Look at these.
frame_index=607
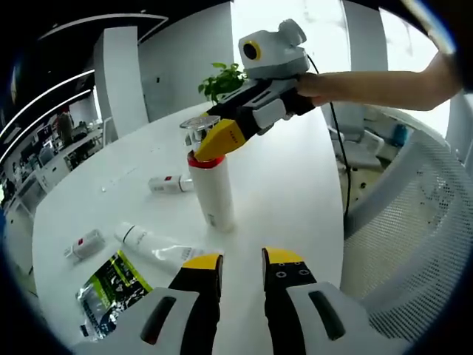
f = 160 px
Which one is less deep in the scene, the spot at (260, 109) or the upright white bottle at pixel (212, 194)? The spot at (260, 109).
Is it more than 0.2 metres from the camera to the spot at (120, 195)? Yes.
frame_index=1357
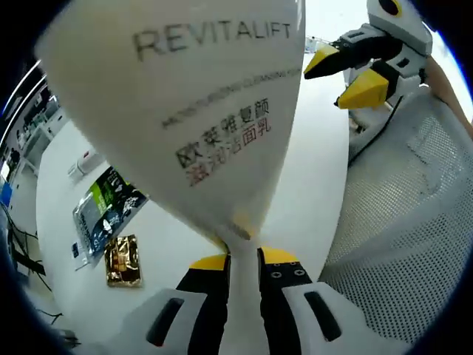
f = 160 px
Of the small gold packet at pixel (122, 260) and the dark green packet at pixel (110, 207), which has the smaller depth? The small gold packet.
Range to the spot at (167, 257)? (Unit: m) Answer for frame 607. 0.180 metres.
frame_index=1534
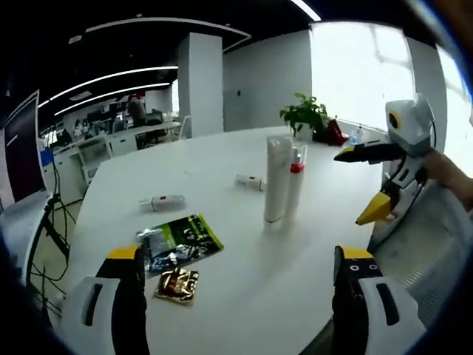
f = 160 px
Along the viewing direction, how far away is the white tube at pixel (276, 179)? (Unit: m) 0.242 metres.
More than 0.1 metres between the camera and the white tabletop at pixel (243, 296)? Yes.
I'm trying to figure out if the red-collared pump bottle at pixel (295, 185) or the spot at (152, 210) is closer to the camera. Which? The red-collared pump bottle at pixel (295, 185).
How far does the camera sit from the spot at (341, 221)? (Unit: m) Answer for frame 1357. 0.158 metres.
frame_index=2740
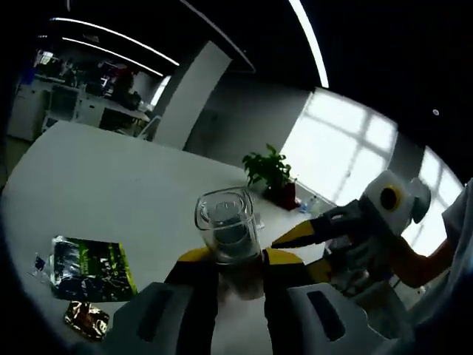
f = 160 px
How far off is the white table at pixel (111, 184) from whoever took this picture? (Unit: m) 0.346 metres.
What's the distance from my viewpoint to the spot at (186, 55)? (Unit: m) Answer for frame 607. 2.050 metres.
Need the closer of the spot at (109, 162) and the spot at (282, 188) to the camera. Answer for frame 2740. The spot at (109, 162).
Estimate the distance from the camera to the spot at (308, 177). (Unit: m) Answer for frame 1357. 0.193 metres.
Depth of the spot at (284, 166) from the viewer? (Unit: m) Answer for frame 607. 0.377 metres.
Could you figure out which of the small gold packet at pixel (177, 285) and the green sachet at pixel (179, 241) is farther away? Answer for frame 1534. The green sachet.
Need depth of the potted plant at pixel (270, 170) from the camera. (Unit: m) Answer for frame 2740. 1.047 metres.
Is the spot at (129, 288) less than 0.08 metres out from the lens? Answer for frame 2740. No.
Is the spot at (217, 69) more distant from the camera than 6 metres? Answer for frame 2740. No.
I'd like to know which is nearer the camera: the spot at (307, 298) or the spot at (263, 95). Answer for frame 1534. The spot at (307, 298).
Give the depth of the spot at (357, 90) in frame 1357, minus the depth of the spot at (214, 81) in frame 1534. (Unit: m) -2.509 metres.
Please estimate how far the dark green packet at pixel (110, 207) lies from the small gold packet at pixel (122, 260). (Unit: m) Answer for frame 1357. 0.080 metres.
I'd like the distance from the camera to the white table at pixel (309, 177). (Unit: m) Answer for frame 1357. 0.192 metres.
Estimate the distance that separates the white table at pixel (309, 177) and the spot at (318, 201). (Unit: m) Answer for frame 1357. 0.035 metres.
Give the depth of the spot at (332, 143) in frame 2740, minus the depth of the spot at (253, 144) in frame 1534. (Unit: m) 1.205 metres.
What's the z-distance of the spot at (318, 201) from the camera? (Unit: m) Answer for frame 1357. 0.173 metres.
